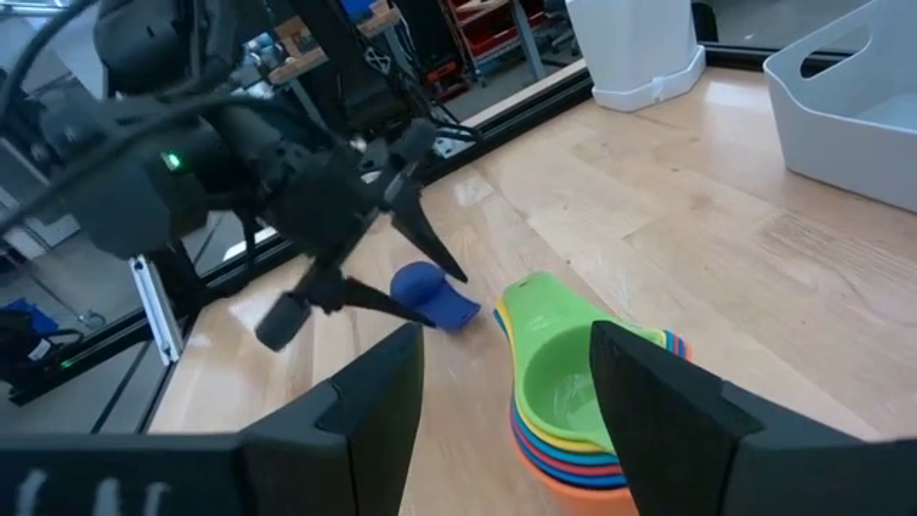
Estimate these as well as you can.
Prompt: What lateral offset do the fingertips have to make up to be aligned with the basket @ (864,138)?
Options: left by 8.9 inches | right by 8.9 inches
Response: right by 8.9 inches

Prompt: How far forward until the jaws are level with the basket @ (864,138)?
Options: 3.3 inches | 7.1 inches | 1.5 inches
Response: 7.1 inches

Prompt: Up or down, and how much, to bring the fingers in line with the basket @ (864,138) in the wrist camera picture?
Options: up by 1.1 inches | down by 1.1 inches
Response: up by 1.1 inches

